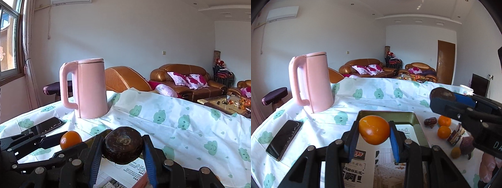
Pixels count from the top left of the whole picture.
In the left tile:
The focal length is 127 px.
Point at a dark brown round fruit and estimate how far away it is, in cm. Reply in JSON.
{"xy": [123, 146], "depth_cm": 10.1}
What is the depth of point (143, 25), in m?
2.35
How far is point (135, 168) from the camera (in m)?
0.24
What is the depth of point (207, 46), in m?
3.14
